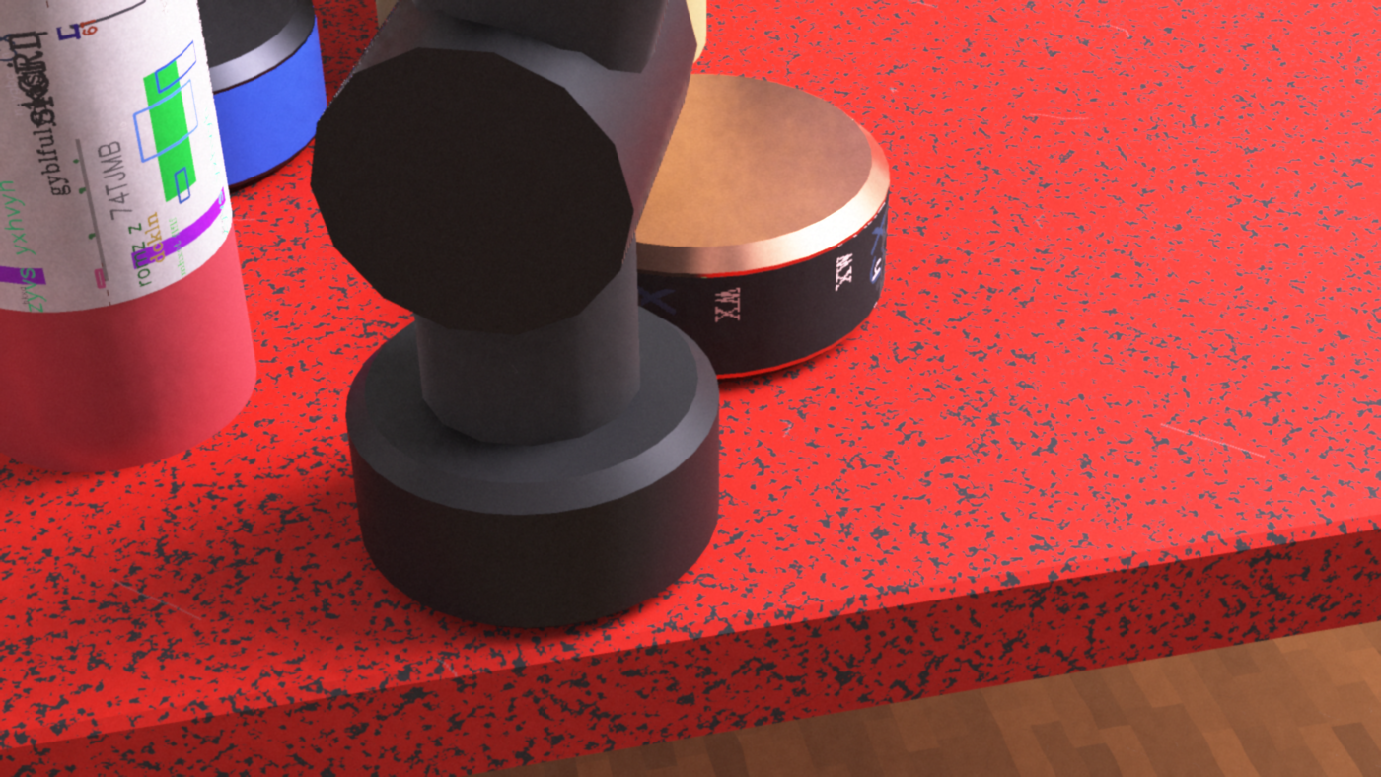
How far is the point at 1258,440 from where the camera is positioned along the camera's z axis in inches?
17.16

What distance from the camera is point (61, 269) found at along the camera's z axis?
40.2 cm

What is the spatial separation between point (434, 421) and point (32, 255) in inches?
3.38

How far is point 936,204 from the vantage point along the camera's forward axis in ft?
1.685

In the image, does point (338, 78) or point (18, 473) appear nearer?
point (18, 473)

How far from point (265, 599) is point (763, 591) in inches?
3.74

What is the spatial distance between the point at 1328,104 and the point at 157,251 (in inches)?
12.33

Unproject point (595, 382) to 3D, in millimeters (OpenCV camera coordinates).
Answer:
(-17, -1, 377)

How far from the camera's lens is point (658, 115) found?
35.3 centimetres

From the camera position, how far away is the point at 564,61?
32.9 cm

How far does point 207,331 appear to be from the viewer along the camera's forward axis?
0.428 meters

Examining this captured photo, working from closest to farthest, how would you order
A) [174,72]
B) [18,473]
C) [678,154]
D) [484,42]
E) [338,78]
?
[484,42]
[174,72]
[18,473]
[678,154]
[338,78]

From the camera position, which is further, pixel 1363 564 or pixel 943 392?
pixel 943 392

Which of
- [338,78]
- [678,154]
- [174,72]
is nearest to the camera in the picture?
[174,72]

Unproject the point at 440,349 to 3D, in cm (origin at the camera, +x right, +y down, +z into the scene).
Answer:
(-4.5, -0.7, 37.4)

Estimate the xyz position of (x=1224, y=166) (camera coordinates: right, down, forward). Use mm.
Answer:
(135, -56, 527)

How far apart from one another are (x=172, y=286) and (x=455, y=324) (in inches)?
3.46

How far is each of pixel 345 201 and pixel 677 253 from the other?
0.105m

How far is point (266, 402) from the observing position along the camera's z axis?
45.0 cm

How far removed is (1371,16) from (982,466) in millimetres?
245

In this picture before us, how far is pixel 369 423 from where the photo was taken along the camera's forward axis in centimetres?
38.6

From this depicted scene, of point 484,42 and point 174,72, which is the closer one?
point 484,42

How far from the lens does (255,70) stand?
0.506 m
